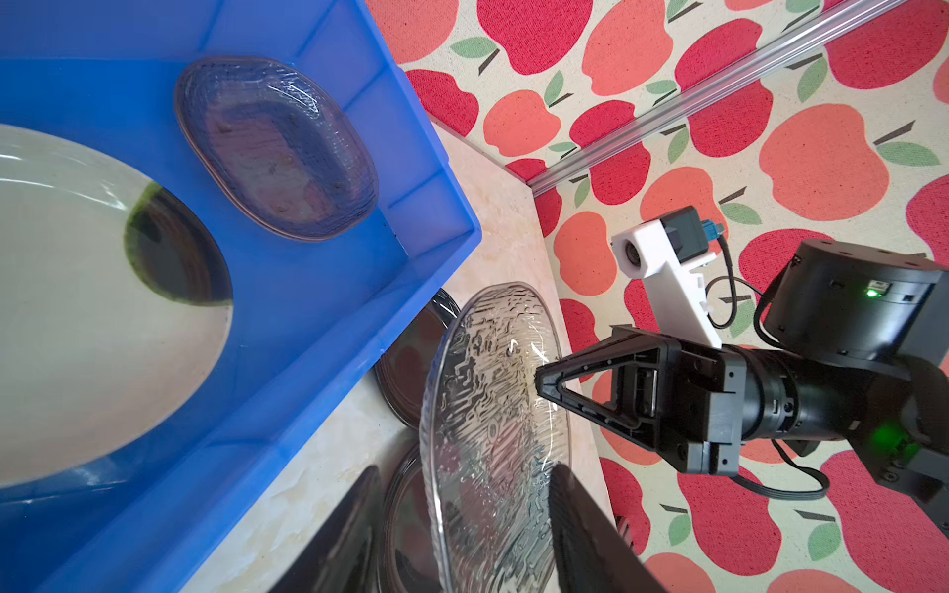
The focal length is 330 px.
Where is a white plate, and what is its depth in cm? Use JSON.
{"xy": [113, 336], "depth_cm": 17.4}
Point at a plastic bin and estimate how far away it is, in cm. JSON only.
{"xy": [120, 524], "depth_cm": 15.4}
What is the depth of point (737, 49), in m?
0.588
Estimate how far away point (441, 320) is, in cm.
38.6
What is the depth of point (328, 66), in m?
0.315
